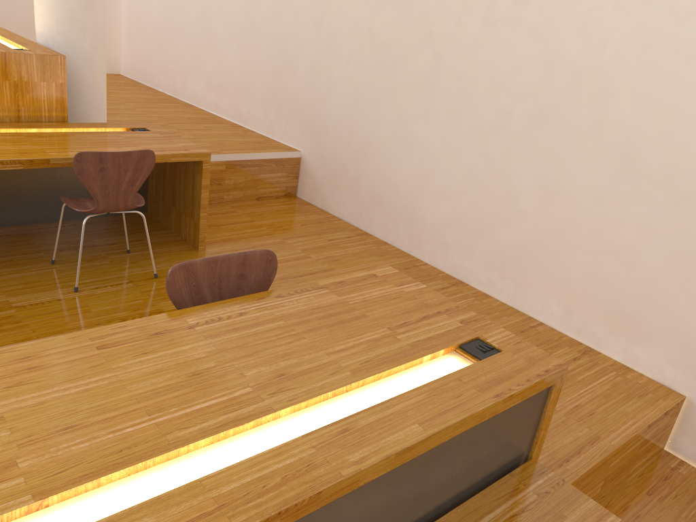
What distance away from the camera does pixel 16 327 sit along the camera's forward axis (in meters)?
2.59

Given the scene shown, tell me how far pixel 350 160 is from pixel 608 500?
2771mm

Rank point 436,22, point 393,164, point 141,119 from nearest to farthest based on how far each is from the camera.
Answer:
point 436,22, point 393,164, point 141,119

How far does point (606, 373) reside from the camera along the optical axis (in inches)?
116

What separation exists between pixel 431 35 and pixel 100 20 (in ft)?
7.09

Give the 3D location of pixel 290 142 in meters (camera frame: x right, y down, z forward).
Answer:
(-0.47, -0.97, 4.92)

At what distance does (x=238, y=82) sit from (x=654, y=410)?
4.22 meters

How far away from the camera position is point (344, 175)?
177 inches

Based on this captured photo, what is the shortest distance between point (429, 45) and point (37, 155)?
7.56 feet

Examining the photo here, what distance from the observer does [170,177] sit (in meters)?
3.76

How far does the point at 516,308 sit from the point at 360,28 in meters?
2.16

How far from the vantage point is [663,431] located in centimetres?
282

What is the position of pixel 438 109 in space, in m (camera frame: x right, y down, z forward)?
(0.56, -0.94, 3.73)

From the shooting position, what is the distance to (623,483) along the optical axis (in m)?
2.69

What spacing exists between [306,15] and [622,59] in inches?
98.1

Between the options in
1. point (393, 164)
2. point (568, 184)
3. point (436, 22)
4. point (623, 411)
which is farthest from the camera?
point (393, 164)

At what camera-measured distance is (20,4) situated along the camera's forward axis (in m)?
6.34

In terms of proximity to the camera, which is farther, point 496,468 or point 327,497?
point 496,468

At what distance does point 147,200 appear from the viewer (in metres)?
4.07

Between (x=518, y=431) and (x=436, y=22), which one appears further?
(x=436, y=22)

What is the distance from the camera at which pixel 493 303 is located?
3534 mm

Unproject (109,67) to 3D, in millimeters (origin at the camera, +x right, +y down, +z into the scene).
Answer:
(-2829, -2296, 7157)

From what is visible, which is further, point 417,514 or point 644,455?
point 644,455
